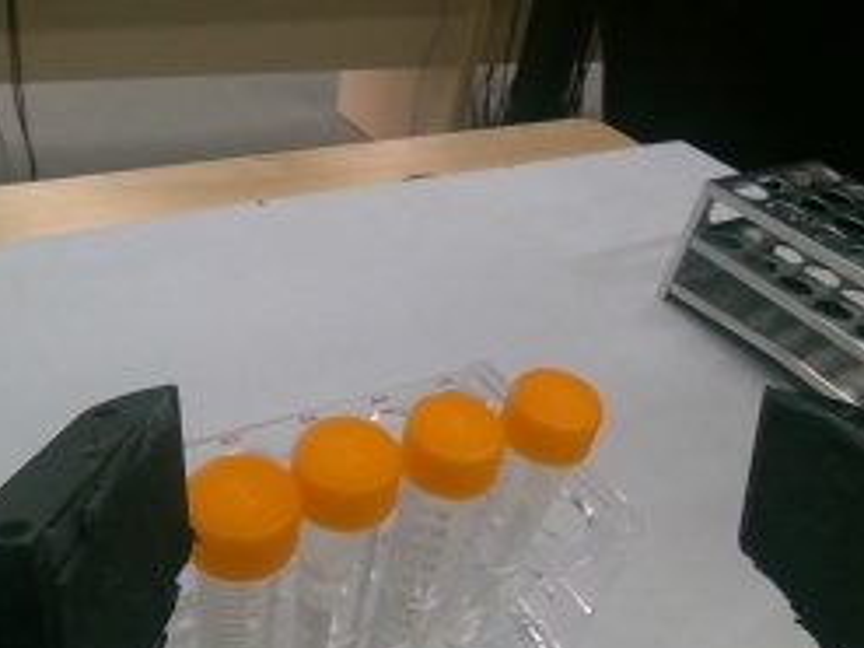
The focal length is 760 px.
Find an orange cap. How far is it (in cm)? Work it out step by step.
Position in the image: (243, 485)
Edge pixels: (244, 453), (244, 579)
Size in the image = 579 − 453 = 126 px
Real size ≈ 2.2 cm
Depth = focal length × real size ÷ size in the image = 760 × 2.2 ÷ 126 = 13.3 cm
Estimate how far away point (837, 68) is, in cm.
109.7
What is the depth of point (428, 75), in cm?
177.7
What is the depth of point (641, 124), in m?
1.469
